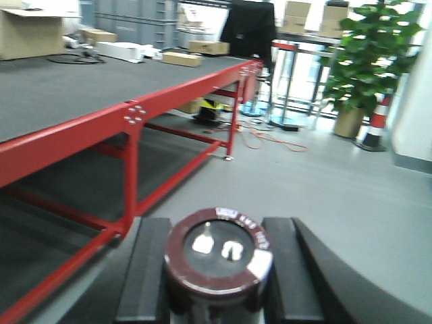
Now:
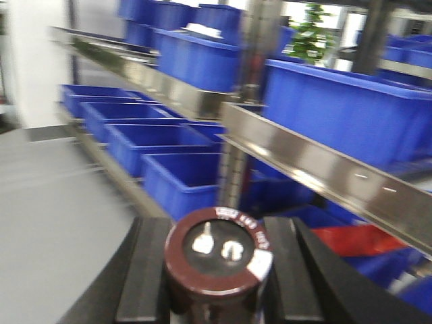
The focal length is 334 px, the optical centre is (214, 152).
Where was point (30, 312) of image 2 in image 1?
hidden
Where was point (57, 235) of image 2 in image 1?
[186, 208]
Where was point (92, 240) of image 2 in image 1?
hidden
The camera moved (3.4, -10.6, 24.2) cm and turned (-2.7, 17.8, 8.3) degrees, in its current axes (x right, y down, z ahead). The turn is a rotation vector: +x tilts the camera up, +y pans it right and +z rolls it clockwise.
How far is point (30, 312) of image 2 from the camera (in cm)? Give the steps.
Match in image 1: hidden, so can't triangulate
Depth ≈ 133.8 cm
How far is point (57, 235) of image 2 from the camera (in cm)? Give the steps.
Match in image 1: (186, 208)
Lens distortion: small
With the camera's turn undone = (186, 208) rotated by (2.7, -17.8, -8.3) degrees = (84, 207)
Shift in y = 207 - 235 = -28 px
Pixels from centre = 207 - 152 = 55 px
Depth = (focal length × move down - pixels from centre × move ahead) / shift = (334 × (-10.6) - 55 × 24.2) / (-28) = (-3540.4 - 1331) / (-28) = -4871.4 / (-28) = 174.0 cm
